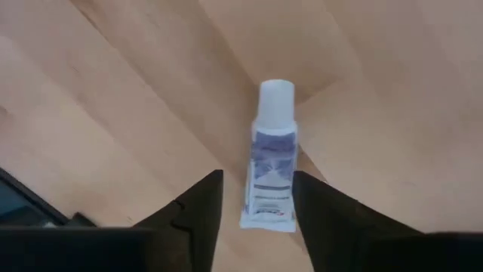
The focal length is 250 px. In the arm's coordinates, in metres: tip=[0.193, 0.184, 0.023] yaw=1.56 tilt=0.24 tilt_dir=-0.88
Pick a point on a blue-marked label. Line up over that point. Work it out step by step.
Blue-marked label: pixel (271, 172)
Spot straight below the gripper: (267, 152)
Error right in the image ≈ 0.003 m
Error up in the image ≈ -0.013 m
Image right, in the arm's axes = (cos(yaw), sin(yaw)) = (cos(1.56), sin(1.56)) = (0.011, 1.000)
Image up, in the arm's axes = (-sin(yaw), cos(yaw)) = (-1.000, 0.011)
Move = error right * image right + error up * image up = 0.003 * (0.011, 1.000) + (-0.013) * (-1.000, 0.011) = (0.013, 0.003) m
Target = tip + move = (0.193, 0.184) + (0.013, 0.003) = (0.206, 0.187) m
Length of the move = sqrt(0.013^2 + 0.003^2) = 0.013 m
Lined up before the move (within 0.02 m)? 0.013 < 0.02, so yes
